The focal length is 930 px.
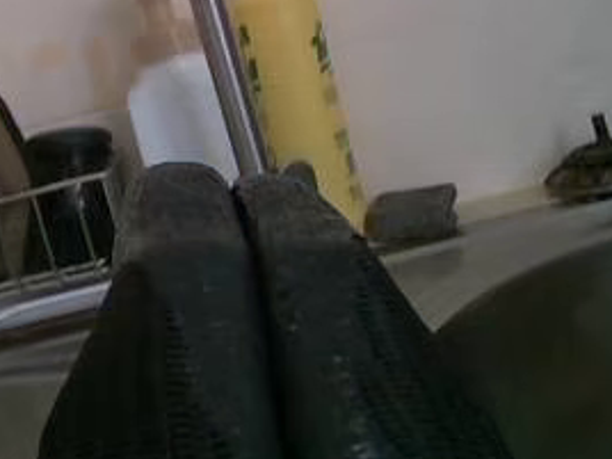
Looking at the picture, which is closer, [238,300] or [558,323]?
[238,300]

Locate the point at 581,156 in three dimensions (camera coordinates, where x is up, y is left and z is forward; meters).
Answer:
(0.043, -0.154, 0.553)

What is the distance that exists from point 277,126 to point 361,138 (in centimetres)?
6.9

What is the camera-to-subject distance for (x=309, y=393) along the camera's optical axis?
0.213 feet

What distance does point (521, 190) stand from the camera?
579 millimetres

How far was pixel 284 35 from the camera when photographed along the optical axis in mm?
503

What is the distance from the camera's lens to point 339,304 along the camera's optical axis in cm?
7.1

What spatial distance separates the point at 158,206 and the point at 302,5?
439 millimetres

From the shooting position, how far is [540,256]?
1.568 ft

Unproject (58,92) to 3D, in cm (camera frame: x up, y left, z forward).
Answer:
(8.0, 14.6, 52.9)

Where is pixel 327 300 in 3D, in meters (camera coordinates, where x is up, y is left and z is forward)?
(-0.005, -0.001, 0.072)

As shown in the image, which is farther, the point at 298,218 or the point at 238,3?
the point at 238,3

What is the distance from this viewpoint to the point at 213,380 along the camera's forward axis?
6.4cm

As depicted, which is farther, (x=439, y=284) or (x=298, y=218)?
(x=439, y=284)

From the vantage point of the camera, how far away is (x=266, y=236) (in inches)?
3.16

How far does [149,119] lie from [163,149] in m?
0.02

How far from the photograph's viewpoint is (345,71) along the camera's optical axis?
55.2 centimetres

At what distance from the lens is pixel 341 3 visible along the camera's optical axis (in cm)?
54.3

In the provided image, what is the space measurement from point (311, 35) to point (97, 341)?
0.45 metres

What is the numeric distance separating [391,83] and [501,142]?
0.08 metres
